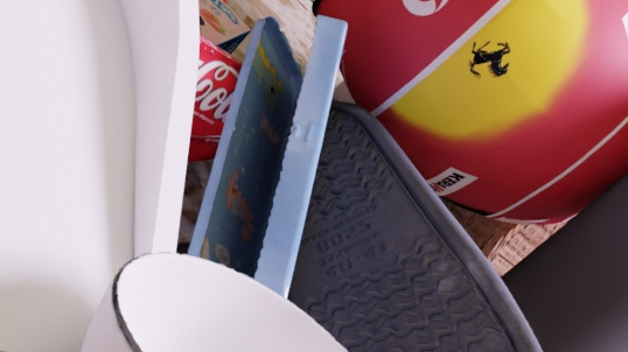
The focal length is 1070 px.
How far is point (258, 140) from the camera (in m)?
0.503
